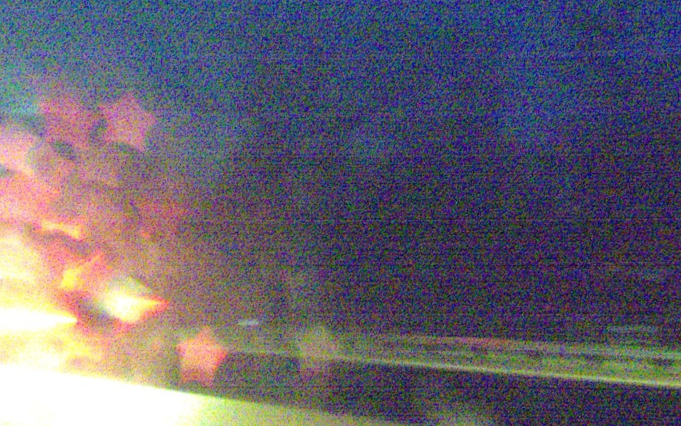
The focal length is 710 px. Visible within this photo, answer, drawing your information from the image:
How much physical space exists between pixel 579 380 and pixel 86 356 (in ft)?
17.4

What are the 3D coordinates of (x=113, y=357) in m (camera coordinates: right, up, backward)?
(-2.58, -1.59, -7.93)

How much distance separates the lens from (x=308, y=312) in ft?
188

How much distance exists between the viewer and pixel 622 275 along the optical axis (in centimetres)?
3864

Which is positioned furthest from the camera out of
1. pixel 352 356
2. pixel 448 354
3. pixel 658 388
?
pixel 352 356

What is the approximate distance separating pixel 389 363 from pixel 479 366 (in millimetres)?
843

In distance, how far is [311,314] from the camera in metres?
57.0

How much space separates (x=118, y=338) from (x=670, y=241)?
37.9 metres

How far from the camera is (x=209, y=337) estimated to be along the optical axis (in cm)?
3947

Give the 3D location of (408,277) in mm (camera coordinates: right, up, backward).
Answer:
(3442, -3188, -35667)

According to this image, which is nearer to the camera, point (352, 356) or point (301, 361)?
point (352, 356)

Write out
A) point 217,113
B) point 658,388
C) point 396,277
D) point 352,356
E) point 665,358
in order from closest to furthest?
point 217,113 < point 658,388 < point 352,356 < point 665,358 < point 396,277

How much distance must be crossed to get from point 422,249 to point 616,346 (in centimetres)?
1557

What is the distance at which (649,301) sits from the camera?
129 feet

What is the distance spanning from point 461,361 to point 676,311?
3837cm

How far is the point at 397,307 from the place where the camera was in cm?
3630

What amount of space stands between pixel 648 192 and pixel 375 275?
54.6 feet

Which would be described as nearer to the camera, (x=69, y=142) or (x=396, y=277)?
(x=396, y=277)

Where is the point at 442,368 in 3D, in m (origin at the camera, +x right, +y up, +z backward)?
(0.78, -1.17, -5.38)

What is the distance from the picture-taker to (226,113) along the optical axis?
2900mm

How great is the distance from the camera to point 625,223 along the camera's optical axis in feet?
135

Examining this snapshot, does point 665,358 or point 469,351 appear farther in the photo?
point 665,358

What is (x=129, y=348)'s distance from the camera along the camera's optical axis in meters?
8.01
